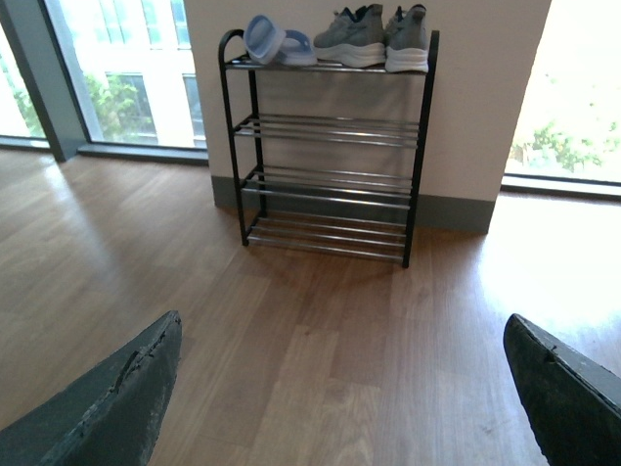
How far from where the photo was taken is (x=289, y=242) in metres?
1.219

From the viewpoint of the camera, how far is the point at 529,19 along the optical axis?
907 mm

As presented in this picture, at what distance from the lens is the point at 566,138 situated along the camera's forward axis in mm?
1351

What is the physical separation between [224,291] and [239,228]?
321 mm

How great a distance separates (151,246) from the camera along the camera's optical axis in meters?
1.274

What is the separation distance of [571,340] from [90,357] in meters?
1.106

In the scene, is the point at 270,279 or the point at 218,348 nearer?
the point at 218,348

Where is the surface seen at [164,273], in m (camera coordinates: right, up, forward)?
(-0.431, -0.120, 1.150)

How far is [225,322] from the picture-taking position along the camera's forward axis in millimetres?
964

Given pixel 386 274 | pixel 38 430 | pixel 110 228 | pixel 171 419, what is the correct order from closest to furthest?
pixel 38 430 → pixel 171 419 → pixel 386 274 → pixel 110 228

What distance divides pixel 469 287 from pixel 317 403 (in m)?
0.530

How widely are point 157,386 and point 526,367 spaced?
8.4 cm

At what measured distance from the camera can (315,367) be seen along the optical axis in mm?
845

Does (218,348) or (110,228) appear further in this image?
(110,228)

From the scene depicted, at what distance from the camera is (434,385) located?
0.791 m

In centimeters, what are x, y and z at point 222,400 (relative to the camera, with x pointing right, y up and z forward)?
(-17.9, -34.2, 78.7)

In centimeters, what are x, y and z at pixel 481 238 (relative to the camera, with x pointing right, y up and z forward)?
(54.4, -1.7, 123.3)

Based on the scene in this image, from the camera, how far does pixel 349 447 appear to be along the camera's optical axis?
0.698 meters

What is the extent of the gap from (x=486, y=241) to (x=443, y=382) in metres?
0.575

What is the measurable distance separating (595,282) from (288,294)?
0.825m

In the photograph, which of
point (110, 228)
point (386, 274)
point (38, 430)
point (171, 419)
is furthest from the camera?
point (110, 228)

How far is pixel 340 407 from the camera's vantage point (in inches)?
30.10

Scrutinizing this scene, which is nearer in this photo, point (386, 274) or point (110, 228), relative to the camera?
point (386, 274)
